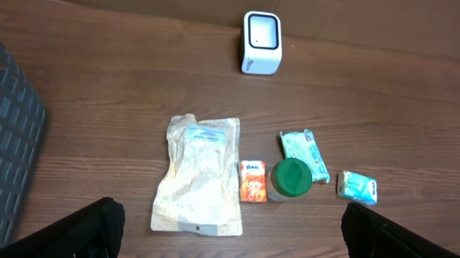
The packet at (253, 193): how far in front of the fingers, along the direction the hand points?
approx. 26.2cm
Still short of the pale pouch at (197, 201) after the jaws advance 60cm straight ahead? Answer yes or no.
no
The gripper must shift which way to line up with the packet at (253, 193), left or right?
right
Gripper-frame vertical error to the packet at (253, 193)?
22.2cm down
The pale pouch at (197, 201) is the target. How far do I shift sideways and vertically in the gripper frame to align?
5.8cm to the left / 21.8cm down
